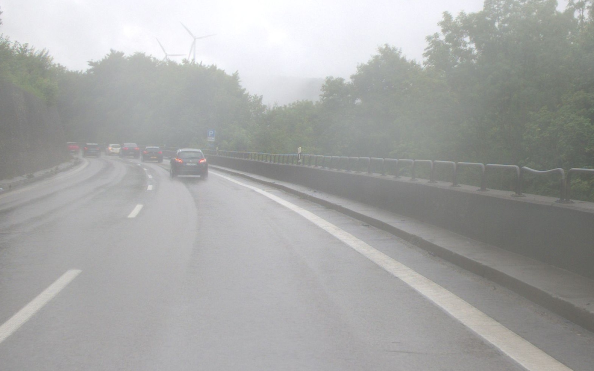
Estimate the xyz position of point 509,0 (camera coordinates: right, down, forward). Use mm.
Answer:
(10052, -8690, 60868)

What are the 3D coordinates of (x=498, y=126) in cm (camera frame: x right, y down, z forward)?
(1148, -337, 7353)

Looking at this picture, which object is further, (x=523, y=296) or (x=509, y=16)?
(x=509, y=16)

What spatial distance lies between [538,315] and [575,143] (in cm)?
3405

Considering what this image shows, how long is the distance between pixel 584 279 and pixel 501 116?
5487 cm

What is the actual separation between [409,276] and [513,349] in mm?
5348

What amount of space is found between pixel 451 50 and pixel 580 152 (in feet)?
53.1

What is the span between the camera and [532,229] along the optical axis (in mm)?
16314

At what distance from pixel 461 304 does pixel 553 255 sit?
2931mm

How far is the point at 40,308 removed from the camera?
39.4 feet

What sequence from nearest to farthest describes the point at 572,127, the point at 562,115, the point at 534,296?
the point at 534,296 < the point at 572,127 < the point at 562,115

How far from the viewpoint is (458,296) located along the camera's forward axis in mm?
13539

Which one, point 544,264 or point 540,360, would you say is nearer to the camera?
point 540,360

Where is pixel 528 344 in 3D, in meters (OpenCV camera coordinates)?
(1.84, 1.25, 10.29)

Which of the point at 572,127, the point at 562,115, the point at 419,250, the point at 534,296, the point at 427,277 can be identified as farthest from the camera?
the point at 562,115

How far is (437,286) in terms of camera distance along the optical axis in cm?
1447

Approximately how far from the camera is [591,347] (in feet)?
33.3

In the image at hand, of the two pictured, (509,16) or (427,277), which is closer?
(427,277)

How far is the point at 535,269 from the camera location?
14.9 metres

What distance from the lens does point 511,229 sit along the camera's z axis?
17.3 metres

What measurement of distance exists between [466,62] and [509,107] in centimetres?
300

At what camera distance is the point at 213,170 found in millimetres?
62675

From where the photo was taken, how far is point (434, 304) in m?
12.7
